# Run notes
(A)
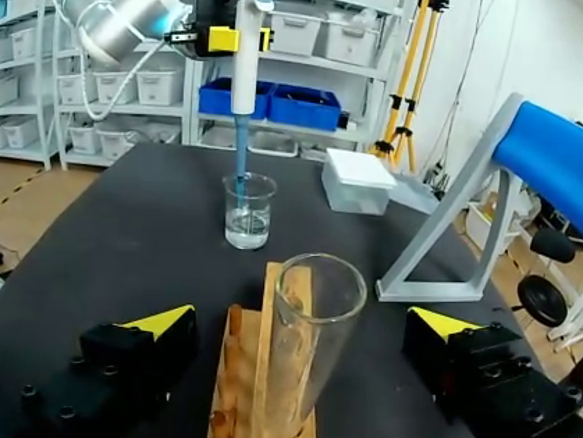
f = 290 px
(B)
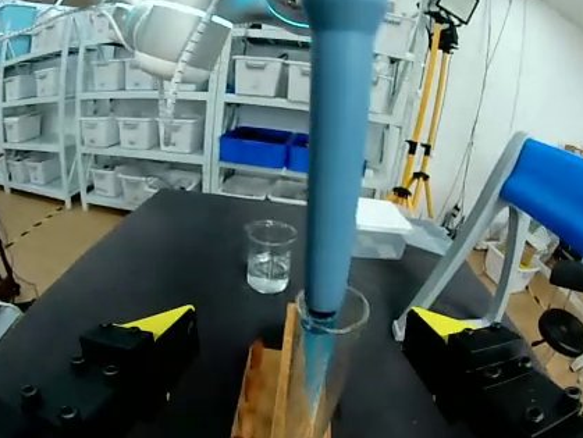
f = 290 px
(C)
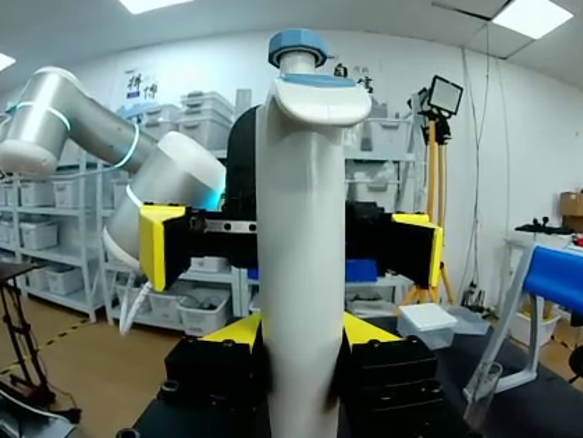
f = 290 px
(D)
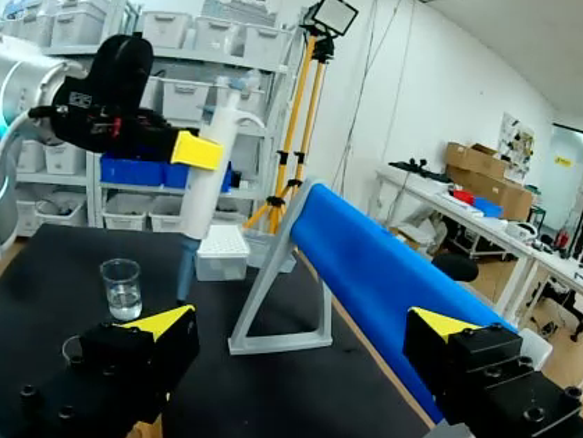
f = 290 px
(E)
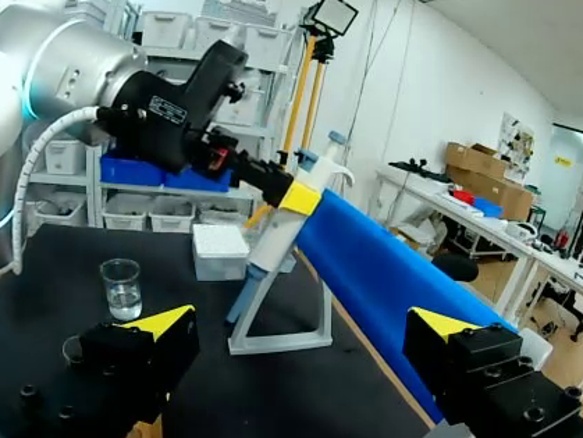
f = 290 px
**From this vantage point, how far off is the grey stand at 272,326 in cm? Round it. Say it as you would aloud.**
forty-eight centimetres

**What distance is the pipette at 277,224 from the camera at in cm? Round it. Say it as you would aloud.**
twenty-seven centimetres

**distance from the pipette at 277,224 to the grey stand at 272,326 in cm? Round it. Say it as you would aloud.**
twenty-seven centimetres

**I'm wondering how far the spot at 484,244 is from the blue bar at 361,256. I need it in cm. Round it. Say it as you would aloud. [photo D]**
three hundred thirty-two centimetres

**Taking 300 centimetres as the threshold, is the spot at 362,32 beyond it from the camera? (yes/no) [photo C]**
no

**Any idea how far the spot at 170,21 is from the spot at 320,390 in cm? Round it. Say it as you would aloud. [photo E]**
one hundred eighty-four centimetres

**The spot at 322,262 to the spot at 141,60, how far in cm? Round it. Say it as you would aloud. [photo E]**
twenty-four centimetres

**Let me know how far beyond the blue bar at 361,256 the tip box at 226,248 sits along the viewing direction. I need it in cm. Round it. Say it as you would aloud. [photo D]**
thirty-five centimetres

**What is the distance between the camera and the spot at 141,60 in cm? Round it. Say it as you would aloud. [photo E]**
twenty centimetres

